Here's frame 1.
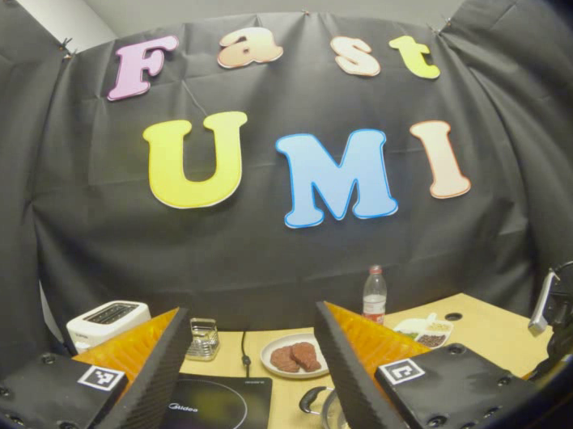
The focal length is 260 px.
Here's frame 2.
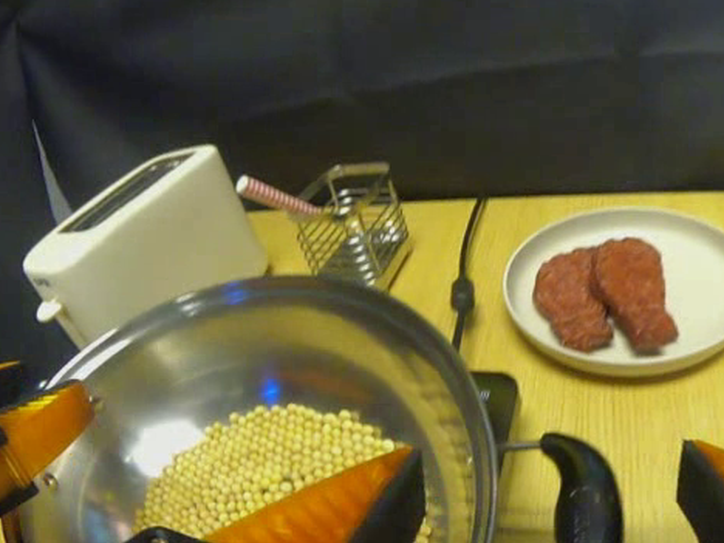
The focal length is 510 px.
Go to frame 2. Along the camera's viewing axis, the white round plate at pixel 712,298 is 31 centimetres out.
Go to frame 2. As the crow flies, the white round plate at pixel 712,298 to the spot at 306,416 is 31 centimetres.
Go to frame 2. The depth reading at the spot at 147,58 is 61 centimetres.
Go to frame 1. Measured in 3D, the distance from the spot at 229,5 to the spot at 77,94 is 180 centimetres.
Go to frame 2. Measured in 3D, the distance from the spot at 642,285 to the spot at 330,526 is 32 centimetres.
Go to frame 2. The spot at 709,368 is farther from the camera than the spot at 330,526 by 16 centimetres.
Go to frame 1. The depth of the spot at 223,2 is 150 centimetres.
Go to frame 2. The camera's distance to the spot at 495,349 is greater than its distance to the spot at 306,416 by 9 centimetres.
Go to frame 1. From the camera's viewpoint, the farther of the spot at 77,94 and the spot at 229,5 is the spot at 229,5.
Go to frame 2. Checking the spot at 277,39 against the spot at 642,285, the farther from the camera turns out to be the spot at 277,39.
